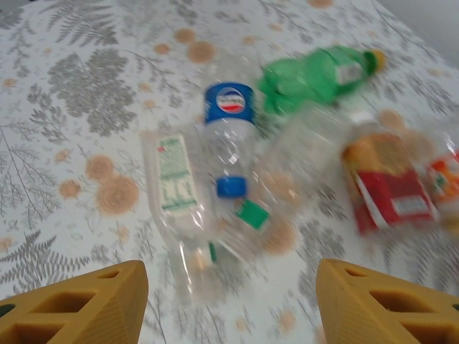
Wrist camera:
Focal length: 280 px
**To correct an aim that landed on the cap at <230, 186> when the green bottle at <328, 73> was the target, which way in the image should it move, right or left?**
right

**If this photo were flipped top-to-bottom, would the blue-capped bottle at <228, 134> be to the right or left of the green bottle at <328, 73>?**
left

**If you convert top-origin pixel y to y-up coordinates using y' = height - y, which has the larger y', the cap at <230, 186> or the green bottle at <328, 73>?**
the green bottle

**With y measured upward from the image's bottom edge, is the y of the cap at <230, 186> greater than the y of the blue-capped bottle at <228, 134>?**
no

